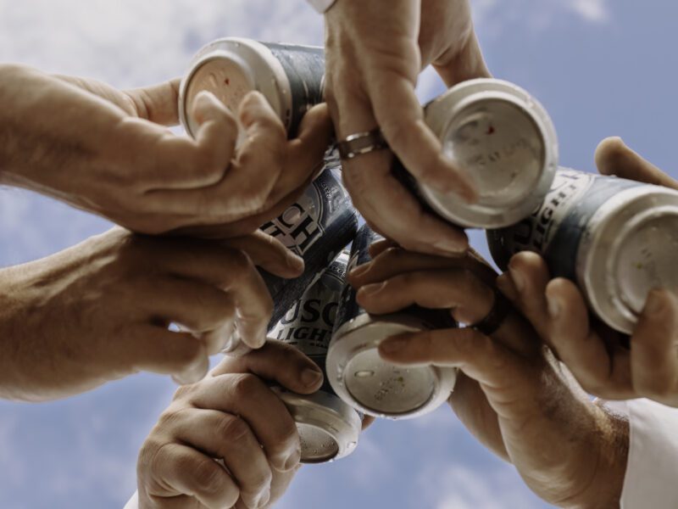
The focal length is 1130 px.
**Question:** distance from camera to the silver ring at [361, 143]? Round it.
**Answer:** 0.48 metres

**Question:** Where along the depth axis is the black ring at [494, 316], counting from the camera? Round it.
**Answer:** 0.52 metres

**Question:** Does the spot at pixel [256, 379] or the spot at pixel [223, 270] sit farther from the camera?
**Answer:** The spot at pixel [256, 379]

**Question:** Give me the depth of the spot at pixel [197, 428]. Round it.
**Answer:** 0.61 metres

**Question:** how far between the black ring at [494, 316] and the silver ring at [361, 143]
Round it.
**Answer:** 0.11 metres

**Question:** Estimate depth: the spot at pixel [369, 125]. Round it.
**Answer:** 0.48 metres

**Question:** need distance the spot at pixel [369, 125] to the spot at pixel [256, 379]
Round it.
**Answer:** 0.18 metres

